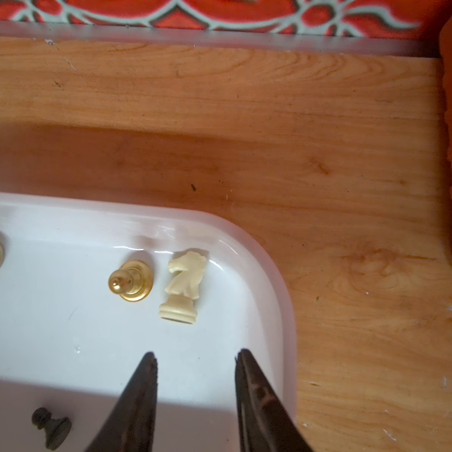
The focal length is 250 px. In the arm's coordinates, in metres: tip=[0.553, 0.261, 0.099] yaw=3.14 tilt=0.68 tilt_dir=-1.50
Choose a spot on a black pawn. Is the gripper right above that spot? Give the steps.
Black pawn: at (56, 427)
Spot straight below the gripper: (206, 327)
Gap right in the picture ≈ -0.093 m
Gap up in the picture ≈ -0.056 m
Picture right, in the arm's axes = (cos(yaw), sin(yaw)) = (cos(3.14), sin(3.14)) = (-1.000, 0.002)
Picture up, in the arm's axes = (-sin(yaw), cos(yaw)) = (-0.002, -1.000)
Move = gap right × picture right + gap up × picture up = -0.093 × (-1.000, 0.002) + (-0.056) × (-0.002, -1.000) = (0.093, 0.056) m
New position = tip + move = (0.553, 0.261) + (0.093, 0.056) = (0.646, 0.317) m
Distance to move = √(0.093² + 0.056²) = 0.109 m
Lined up (within 0.02 m)? 0.109 ≥ 0.02, so no
